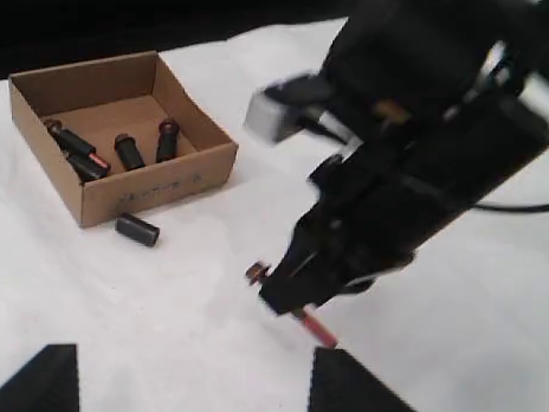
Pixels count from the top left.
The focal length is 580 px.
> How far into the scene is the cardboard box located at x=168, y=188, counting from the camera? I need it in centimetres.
Close to 49.9 cm.
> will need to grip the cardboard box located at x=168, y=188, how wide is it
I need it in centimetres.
It's about 15.5 cm across.
